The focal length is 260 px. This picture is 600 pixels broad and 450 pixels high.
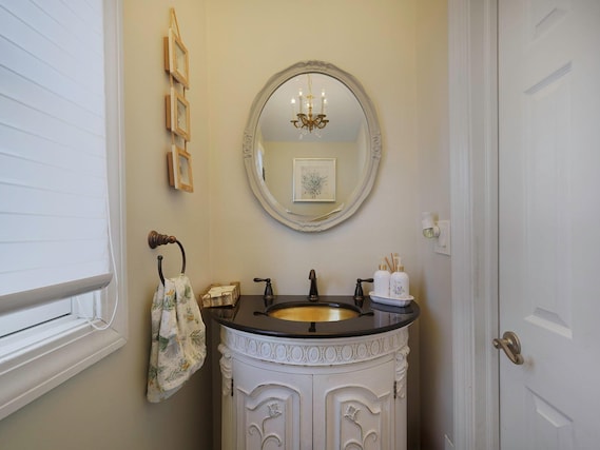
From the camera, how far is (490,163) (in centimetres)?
87

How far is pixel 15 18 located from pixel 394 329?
1.25m

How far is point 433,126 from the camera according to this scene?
3.80 ft

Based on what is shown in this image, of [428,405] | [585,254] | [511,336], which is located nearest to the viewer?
[585,254]

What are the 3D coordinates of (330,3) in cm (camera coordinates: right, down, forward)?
(16, -114, 135)

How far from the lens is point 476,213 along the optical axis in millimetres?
890

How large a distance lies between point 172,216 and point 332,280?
0.80 metres

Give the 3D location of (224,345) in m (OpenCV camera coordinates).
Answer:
(-0.30, 0.48, 1.07)

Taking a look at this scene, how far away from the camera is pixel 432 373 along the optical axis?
1.20m

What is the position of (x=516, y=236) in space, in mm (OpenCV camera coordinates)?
(661, 35, 776)

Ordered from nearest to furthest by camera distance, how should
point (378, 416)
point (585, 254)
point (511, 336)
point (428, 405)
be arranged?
point (585, 254) < point (511, 336) < point (378, 416) < point (428, 405)

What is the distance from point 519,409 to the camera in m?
0.78

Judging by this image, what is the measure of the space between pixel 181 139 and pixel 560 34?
47.9 inches

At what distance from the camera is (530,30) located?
0.72 metres

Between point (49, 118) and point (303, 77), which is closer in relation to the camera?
point (49, 118)

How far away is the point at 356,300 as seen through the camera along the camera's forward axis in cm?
127

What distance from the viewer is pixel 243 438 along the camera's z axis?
1.00 meters

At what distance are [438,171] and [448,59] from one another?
0.43 m

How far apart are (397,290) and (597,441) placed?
672 mm

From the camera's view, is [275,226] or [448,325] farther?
[275,226]

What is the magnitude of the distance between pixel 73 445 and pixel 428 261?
130cm

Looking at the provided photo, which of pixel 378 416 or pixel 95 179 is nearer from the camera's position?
pixel 95 179

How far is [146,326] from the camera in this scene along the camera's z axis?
34.4 inches
